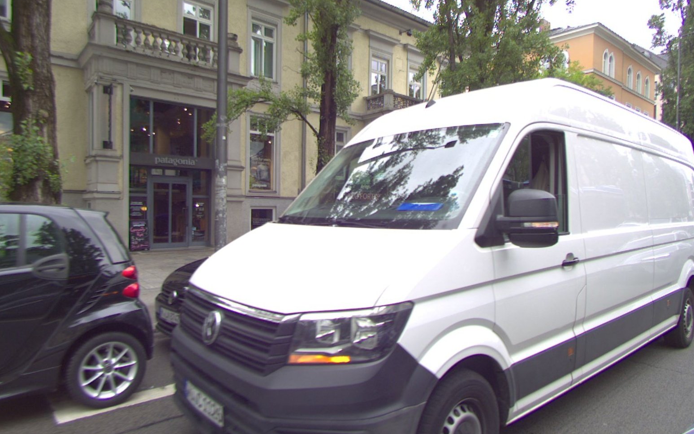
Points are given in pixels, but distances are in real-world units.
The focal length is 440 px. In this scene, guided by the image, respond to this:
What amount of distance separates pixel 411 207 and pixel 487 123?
71 cm

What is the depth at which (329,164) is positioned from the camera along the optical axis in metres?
3.95

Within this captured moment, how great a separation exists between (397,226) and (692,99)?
40.5 m

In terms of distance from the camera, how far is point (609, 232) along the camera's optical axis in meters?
3.52

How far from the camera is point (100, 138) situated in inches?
488

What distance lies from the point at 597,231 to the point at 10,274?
13.9ft

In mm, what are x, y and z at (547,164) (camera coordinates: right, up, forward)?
(1561, 395, 3483)

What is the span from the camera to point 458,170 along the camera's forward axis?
7.89ft

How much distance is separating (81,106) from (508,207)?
48.1 ft

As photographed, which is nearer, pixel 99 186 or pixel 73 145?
pixel 99 186

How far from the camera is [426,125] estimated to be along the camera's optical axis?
3.25 metres

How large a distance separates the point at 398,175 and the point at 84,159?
12.6m

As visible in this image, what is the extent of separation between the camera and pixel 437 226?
7.65 feet

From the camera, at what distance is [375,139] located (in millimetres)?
3669

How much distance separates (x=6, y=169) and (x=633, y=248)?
881 centimetres

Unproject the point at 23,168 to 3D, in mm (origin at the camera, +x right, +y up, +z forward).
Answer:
(-5391, 780, 7334)

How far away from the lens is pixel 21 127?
7.21 m

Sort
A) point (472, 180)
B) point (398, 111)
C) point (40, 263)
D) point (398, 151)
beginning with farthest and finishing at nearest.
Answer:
point (398, 151) → point (398, 111) → point (40, 263) → point (472, 180)

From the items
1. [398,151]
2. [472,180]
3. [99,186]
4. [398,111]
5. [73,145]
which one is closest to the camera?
[472,180]

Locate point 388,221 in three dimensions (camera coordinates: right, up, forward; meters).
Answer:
(0.24, -0.02, 2.52)

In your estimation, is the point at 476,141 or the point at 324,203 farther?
the point at 324,203

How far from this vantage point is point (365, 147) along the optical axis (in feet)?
12.8

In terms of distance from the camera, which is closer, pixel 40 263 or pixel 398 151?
pixel 40 263
